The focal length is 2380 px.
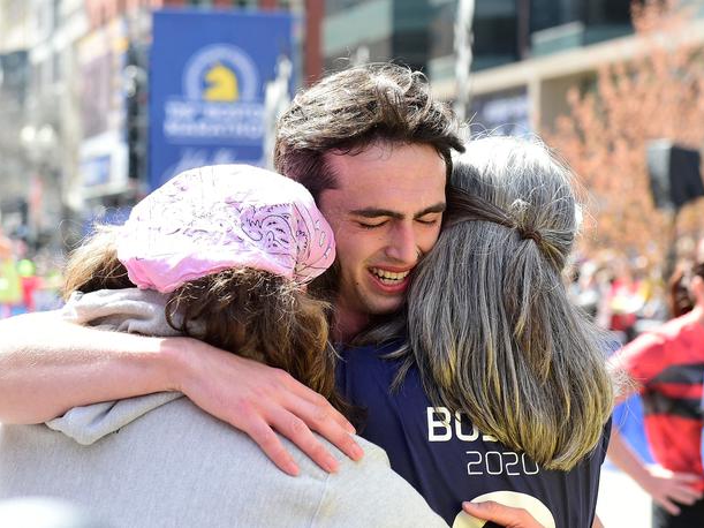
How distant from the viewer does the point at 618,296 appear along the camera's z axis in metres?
37.1

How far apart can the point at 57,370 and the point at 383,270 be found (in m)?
1.20

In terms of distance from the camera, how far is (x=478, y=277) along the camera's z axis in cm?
440

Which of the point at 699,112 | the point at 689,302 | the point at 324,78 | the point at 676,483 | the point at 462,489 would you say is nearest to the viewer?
the point at 462,489

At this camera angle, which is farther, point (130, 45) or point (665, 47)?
point (665, 47)

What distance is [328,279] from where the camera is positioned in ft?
16.2

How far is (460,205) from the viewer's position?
15.6 feet

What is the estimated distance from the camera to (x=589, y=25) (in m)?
76.8

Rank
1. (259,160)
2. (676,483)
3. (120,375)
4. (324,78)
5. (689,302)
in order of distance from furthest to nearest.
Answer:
(259,160)
(689,302)
(676,483)
(324,78)
(120,375)

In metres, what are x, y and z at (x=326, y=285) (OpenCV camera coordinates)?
(-0.05, 0.04, 4.91)

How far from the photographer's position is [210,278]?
3473mm

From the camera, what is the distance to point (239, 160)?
1573 inches

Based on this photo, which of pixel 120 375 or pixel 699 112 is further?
pixel 699 112

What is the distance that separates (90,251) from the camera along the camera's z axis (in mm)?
4068

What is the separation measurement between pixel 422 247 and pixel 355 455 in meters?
1.26

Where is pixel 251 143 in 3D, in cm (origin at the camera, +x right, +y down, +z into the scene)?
(-167, -200, 3950)

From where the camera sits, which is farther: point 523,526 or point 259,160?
point 259,160

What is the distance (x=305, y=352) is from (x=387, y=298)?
1149mm

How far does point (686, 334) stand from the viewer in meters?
10.5

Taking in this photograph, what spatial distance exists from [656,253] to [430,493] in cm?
4237

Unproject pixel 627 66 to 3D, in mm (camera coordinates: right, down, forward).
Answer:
(7513, -5391, 64855)

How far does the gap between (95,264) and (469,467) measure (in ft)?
2.48

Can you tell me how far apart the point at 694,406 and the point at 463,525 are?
6112 millimetres
